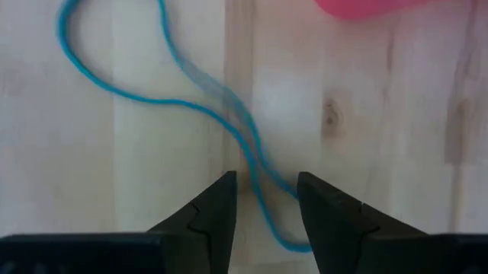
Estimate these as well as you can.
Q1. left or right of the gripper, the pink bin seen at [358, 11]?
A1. right

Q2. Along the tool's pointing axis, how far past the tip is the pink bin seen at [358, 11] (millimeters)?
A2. 28

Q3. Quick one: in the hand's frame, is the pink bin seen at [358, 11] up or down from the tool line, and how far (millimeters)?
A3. 72 up

